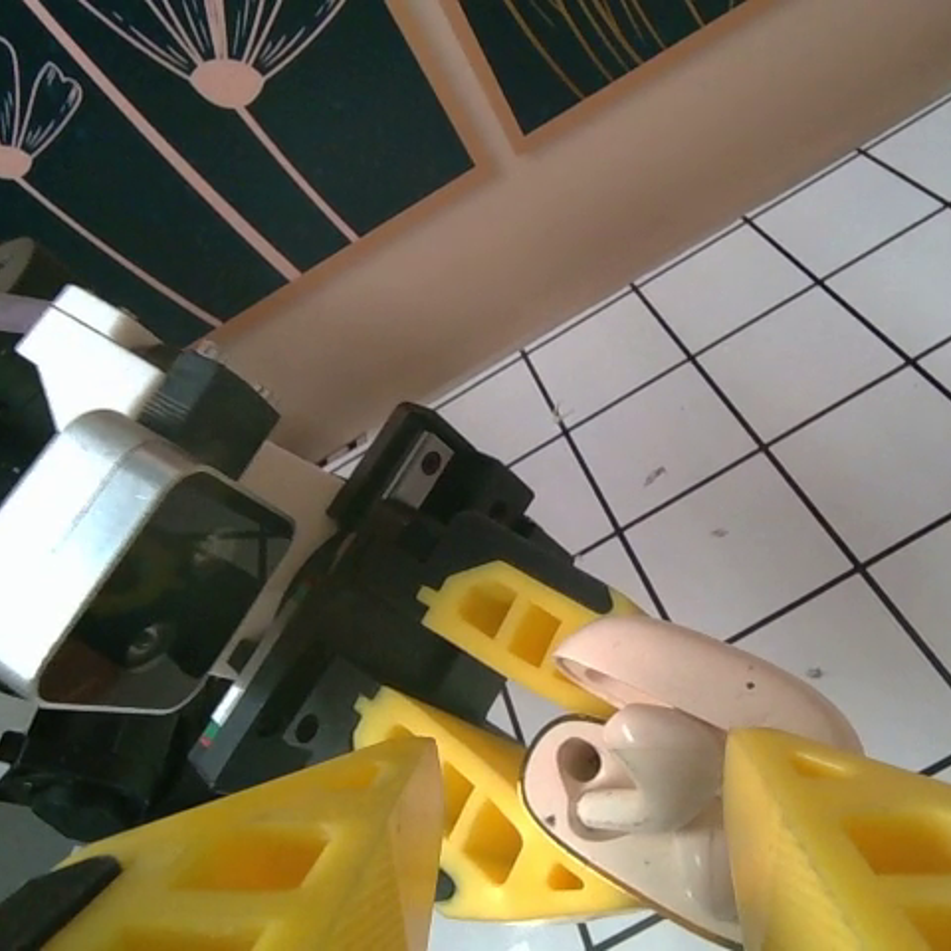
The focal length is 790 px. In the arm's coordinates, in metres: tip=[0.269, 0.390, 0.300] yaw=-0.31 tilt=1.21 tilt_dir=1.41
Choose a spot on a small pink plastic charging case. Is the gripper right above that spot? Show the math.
Small pink plastic charging case: pixel (644, 767)
Going straight down, the gripper lands at: (665, 855)
Error right in the image ≈ 0.001 m
Error up in the image ≈ 0.009 m
Image right, in the arm's axes = (cos(yaw), sin(yaw)) = (cos(-0.31), sin(-0.31)) = (0.952, -0.305)
Image up, in the arm's axes = (-sin(yaw), cos(yaw)) = (0.305, 0.952)
Move = error right · image right + error up · image up = 0.001 · (0.952, -0.305) + 0.009 · (0.305, 0.952) = (0.004, 0.008) m
Goal = tip + move = (0.269, 0.390) + (0.004, 0.008) = (0.273, 0.398) m
Length of the move = √(0.004² + 0.008²) = 0.009 m
Lined up (within 0.02 m)? 0.009 < 0.02, so yes
